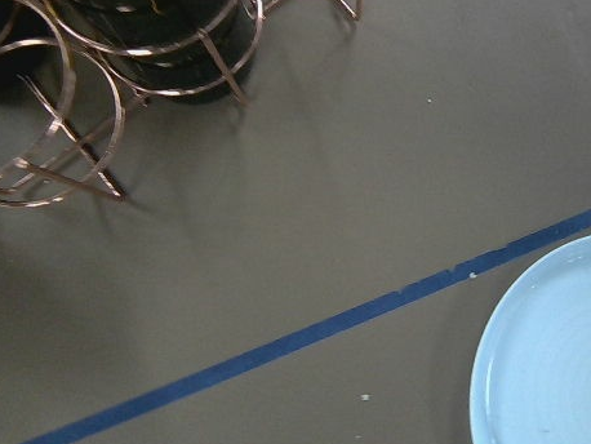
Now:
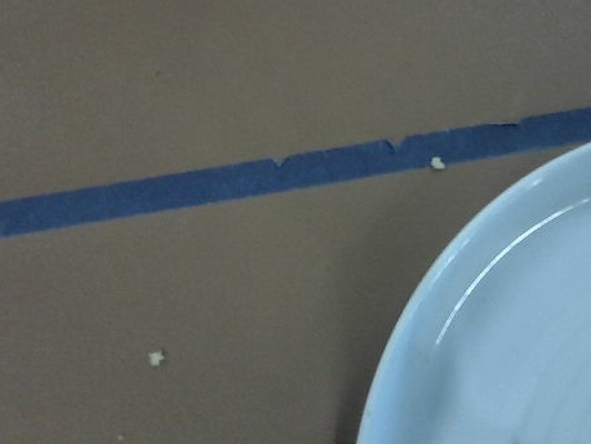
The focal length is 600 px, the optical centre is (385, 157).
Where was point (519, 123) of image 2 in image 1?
[507, 245]
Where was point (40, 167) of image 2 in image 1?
[290, 318]
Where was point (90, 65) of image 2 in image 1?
[300, 263]
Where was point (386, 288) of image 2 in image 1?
[464, 338]
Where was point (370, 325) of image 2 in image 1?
[461, 357]
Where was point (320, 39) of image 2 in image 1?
[405, 225]
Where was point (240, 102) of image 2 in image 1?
[375, 265]
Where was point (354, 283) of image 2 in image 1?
[449, 340]
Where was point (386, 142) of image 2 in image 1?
[448, 269]
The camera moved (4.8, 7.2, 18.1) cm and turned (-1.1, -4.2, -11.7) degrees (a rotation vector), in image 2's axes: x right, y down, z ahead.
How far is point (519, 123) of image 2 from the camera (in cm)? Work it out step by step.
Match in image 1: (507, 245)
Lens distortion: small
Without the rotation = (507, 245) rotated by (1.1, 4.2, 11.7) degrees = (533, 262)
Parallax in y = 262 - 123 = 139 px
Pixels from centre = 262 - 157 = 105 px
Depth = (focal length * move down - pixels from centre * move ahead) / parallax = (600 * 7.2 - 105 * 18.1) / 139 = (4320 - 1900.5) / 139 = 2419.5 / 139 = 17.4 cm
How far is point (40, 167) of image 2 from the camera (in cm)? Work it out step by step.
Match in image 1: (290, 318)
Lens distortion: small
Without the rotation = (290, 318) rotated by (1.1, 4.2, 11.7) degrees = (306, 286)
Parallax in x = 306 - 40 = 266 px
Pixels from centre = 306 - 385 = -79 px
Depth = (focal length * move right - pixels from centre * move ahead) / parallax = (600 * 4.8 - (-79) * 18.1) / 266 = (2880 - (-1429.9)) / 266 = 4309.9 / 266 = 16.2 cm
